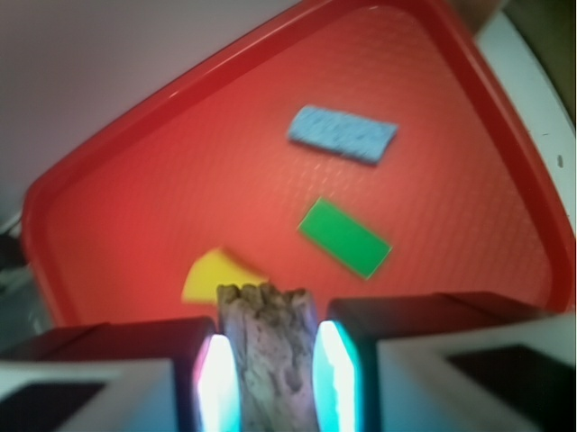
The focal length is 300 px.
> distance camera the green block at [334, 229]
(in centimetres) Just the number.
21.6
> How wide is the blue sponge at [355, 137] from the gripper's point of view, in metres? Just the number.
0.029
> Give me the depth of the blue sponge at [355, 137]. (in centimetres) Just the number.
21.1
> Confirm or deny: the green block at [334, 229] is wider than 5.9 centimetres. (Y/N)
N
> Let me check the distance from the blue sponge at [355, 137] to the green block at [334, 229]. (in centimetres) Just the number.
6.8
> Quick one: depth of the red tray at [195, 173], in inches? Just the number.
9.8
